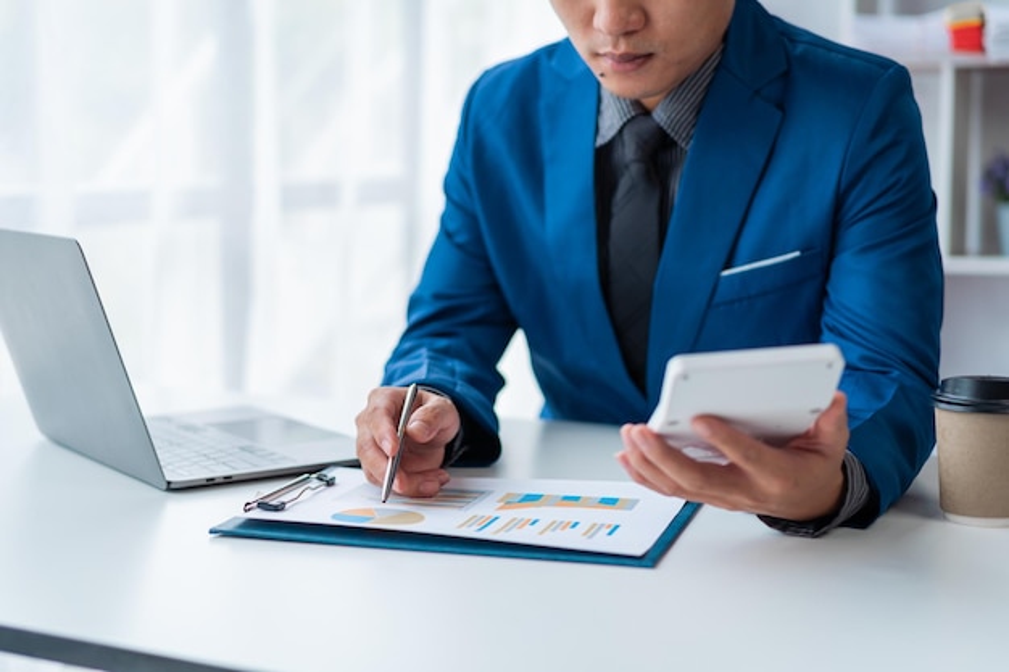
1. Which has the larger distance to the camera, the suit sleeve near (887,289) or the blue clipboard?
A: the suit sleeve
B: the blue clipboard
A
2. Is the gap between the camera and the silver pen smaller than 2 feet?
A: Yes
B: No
B
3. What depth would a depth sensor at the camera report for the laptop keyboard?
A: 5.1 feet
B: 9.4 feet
A
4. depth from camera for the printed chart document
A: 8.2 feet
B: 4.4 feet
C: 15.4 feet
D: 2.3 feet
B
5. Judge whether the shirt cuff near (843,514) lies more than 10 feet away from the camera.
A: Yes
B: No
B
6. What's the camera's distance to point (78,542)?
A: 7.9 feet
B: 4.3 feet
B
